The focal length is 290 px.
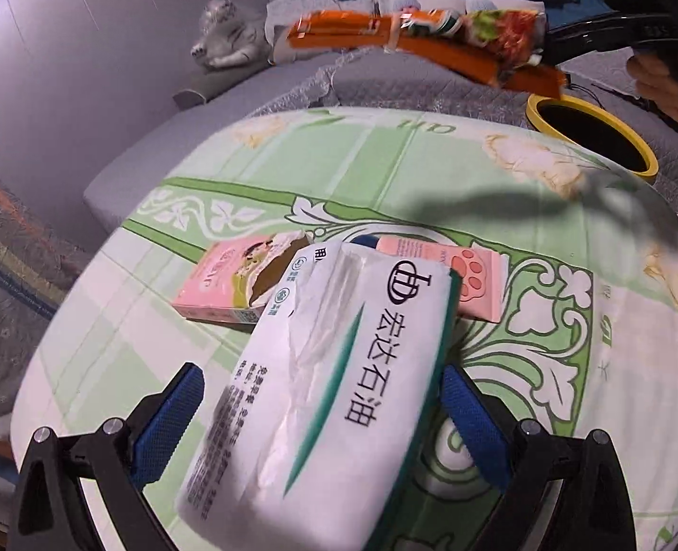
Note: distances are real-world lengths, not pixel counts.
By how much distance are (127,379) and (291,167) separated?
259 millimetres

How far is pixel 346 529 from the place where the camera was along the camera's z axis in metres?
0.07

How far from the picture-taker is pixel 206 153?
0.37 metres

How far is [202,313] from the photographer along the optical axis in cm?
19.0

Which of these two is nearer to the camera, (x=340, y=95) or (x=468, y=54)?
(x=468, y=54)

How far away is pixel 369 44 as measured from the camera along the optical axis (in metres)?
0.12

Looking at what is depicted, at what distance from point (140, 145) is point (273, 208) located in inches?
55.26

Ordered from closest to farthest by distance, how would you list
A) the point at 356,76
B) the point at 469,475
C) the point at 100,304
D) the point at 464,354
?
1. the point at 469,475
2. the point at 464,354
3. the point at 100,304
4. the point at 356,76

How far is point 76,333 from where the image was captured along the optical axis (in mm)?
228

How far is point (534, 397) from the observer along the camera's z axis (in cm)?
12.2

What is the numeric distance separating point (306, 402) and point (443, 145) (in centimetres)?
26.3

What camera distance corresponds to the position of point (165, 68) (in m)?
1.18

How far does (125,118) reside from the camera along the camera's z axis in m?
1.13

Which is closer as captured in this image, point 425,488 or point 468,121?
point 425,488

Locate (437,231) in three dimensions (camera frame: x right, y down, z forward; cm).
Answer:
(7.2, -3.2, 20.3)

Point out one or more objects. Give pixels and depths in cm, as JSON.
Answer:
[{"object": "white tissue pack", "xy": [337, 367], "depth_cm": 10.2}]

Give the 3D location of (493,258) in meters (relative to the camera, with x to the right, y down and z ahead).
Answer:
(0.103, -0.012, 0.176)

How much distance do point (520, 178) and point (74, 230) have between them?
1795mm
